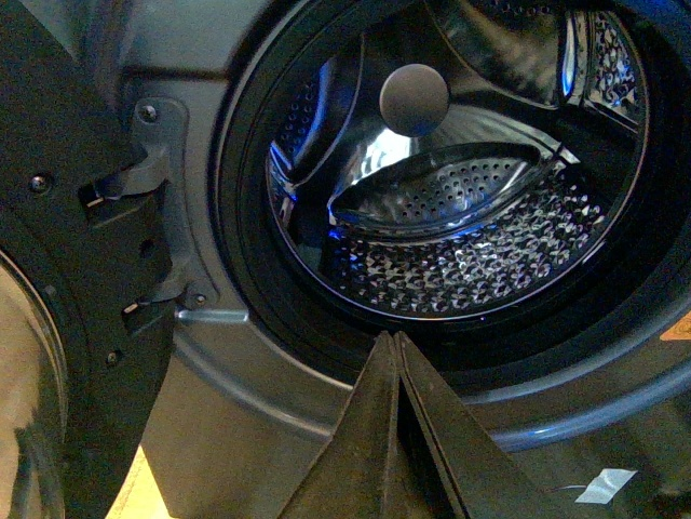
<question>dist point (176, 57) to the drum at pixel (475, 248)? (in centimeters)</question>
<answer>Roughly 59.9cm in a straight line.</answer>
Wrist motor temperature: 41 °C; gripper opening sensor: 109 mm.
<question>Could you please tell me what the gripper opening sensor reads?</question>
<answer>The gripper opening sensor reads 109 mm.</answer>
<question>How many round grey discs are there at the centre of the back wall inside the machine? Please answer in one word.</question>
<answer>One</answer>
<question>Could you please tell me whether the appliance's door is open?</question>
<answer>Yes, it is open.</answer>
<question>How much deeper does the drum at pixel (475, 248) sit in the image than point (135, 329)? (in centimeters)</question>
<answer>Looks like 46.2cm.</answer>
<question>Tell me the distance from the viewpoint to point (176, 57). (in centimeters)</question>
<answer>It's about 23.0cm away.</answer>
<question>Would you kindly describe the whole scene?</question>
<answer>The photo looks into an open front-loading washing machine with a shiny, perforated metal interior and a dark rubber seal around the opening. The door is swung to the left on its hinge, and a dark pointed gripper reaches up from the bottom of the view. A small pale tag-like piece lies near the lower right.</answer>
